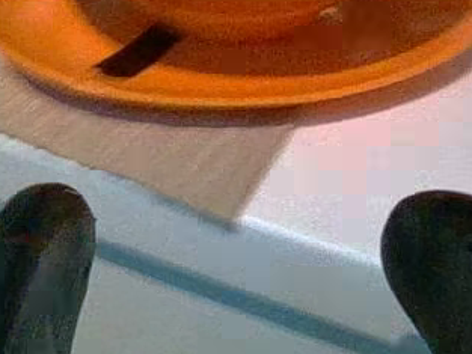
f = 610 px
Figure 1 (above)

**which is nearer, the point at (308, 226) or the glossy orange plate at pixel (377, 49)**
The point at (308, 226).

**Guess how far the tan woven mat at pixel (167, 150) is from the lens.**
Approximately 0.213 m.

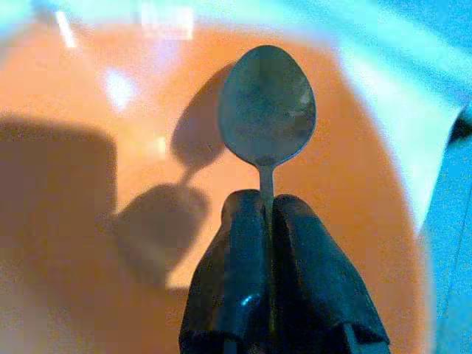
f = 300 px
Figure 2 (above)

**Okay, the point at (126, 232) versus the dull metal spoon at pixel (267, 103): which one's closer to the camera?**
The dull metal spoon at pixel (267, 103).

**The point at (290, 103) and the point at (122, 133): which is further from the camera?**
The point at (122, 133).

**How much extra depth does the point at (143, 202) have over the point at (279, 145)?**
Approximately 0.045 m.

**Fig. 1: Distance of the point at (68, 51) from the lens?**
Approximately 0.245 m.

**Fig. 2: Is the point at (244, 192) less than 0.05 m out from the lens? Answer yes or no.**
No.

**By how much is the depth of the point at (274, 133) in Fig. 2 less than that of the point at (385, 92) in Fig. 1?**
0.119 m.

